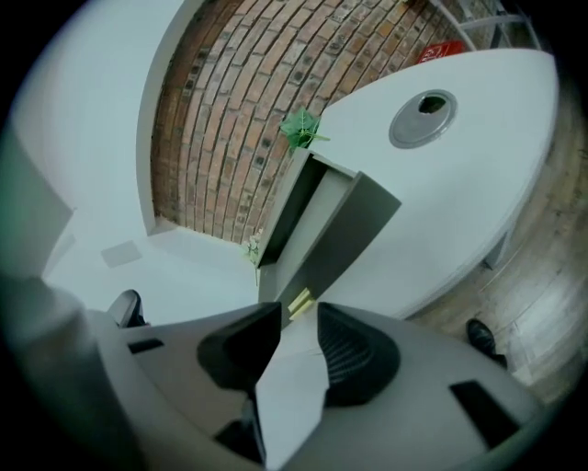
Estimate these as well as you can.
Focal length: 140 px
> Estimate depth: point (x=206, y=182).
Around 56.9 cm.
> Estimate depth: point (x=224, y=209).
Around 66.3 cm.
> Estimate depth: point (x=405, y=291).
Around 6.7 cm.
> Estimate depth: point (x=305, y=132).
Around 38.5 cm.
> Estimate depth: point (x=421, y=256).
Around 6.5 cm.
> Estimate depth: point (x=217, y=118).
Around 41.2 cm.
